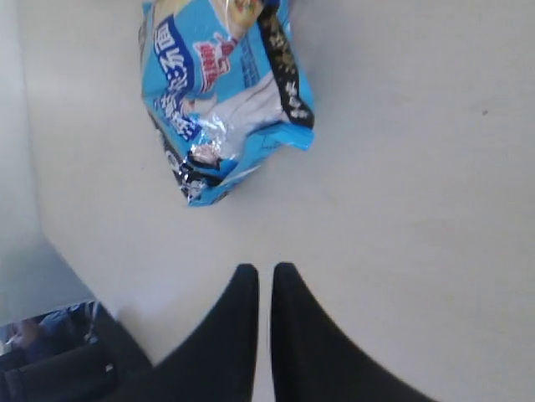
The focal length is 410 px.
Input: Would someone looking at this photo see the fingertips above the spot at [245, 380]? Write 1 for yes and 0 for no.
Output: 1
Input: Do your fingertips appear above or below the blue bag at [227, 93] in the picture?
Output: below
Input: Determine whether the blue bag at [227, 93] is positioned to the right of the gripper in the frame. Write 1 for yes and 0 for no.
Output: 0
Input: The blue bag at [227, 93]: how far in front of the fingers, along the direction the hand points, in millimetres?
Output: roughly 104 millimetres
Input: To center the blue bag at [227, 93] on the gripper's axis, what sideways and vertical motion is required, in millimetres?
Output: 17 millimetres to the left, 42 millimetres up
